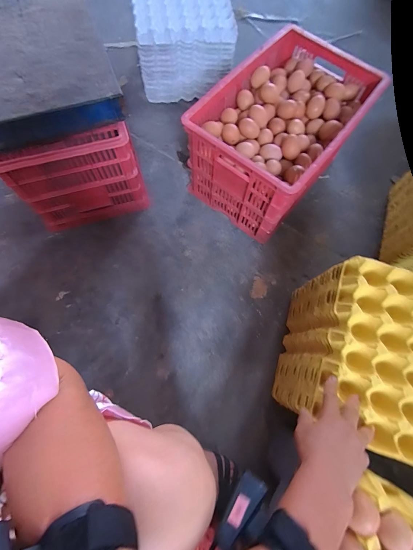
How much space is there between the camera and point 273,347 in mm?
700

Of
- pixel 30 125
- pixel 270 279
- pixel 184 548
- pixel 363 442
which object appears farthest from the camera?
pixel 270 279

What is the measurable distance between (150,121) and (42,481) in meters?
1.06

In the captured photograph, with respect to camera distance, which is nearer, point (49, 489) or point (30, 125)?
point (49, 489)

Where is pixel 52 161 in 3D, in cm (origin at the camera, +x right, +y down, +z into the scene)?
(-33.4, -24.6, 57.0)

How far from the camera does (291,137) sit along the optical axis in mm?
633

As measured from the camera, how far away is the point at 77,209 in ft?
2.47

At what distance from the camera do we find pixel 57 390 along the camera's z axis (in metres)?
0.22

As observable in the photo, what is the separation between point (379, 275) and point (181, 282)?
18.36 inches

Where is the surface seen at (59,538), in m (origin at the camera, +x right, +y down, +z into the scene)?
(-0.087, 0.157, 0.157)

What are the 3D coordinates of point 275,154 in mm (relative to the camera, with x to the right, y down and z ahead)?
(172, -302, 659)

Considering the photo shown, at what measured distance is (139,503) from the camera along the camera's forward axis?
0.689 feet

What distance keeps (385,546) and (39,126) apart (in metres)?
0.87

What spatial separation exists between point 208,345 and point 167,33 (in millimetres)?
889

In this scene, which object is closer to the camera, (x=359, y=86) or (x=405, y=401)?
(x=405, y=401)

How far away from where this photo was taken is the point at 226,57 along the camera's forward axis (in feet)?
2.77

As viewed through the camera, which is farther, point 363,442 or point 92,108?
point 92,108

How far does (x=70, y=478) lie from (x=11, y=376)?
0.08m

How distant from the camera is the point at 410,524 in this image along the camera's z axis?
34.6cm

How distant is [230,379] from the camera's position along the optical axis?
0.68 m

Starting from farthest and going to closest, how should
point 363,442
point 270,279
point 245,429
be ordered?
point 270,279 → point 245,429 → point 363,442

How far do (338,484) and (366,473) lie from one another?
0.16m

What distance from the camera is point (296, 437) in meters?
0.36
